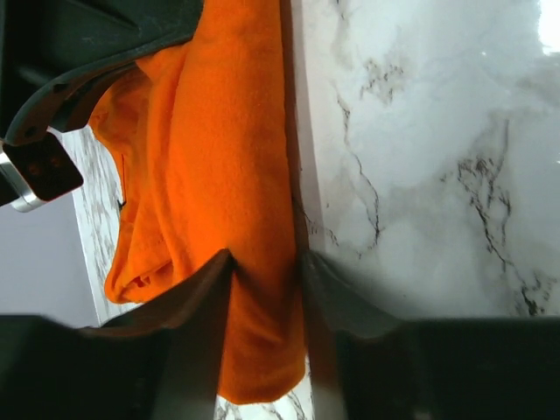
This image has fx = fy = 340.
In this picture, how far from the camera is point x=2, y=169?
0.198 metres.
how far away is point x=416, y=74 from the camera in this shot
0.102 metres.
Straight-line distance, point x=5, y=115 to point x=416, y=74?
0.183 metres.
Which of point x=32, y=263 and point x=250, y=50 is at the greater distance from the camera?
Point x=32, y=263.
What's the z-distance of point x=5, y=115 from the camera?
0.162 metres.
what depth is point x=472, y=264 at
0.101 metres.
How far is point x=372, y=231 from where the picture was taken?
0.125 metres.
